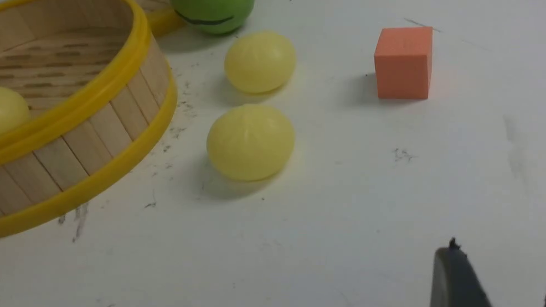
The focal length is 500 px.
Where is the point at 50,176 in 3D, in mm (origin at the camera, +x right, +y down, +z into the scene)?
(-136, 14, 320)

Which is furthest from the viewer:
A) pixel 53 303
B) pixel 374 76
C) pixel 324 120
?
pixel 374 76

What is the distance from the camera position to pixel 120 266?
11.50 inches

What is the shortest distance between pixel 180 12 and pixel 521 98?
286mm

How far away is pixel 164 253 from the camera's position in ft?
0.953

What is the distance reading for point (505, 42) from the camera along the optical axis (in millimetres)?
359

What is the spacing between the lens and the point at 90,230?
319 millimetres

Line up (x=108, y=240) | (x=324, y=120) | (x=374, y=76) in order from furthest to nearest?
(x=374, y=76)
(x=324, y=120)
(x=108, y=240)

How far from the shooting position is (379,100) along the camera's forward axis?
0.345 meters

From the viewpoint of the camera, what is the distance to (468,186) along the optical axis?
0.893ft

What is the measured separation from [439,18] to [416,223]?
8.40 inches

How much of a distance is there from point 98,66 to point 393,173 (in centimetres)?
25.5

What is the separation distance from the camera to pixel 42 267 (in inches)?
12.06

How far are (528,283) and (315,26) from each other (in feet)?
0.946

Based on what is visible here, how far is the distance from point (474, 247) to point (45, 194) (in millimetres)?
256

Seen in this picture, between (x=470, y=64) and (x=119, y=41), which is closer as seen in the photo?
(x=470, y=64)

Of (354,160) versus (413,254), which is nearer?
(413,254)

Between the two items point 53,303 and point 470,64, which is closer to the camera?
point 53,303

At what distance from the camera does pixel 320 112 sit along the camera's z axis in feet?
1.152

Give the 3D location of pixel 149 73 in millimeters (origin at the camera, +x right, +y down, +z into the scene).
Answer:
(-86, -56, 361)

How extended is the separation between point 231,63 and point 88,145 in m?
0.113

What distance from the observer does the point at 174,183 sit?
13.11 inches

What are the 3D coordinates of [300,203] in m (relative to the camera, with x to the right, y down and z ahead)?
(0.016, 0.030, 0.293)
